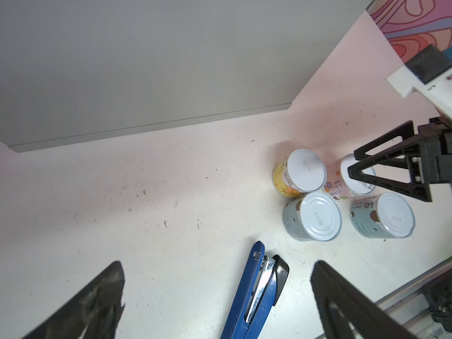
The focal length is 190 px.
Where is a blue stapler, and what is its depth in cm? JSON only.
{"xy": [267, 271], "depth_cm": 31.1}
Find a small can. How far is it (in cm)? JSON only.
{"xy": [382, 215], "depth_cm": 33.6}
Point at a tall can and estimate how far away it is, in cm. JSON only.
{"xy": [298, 175], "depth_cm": 33.4}
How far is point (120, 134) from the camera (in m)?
0.362
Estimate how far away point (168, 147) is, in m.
0.377
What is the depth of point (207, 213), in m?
0.348
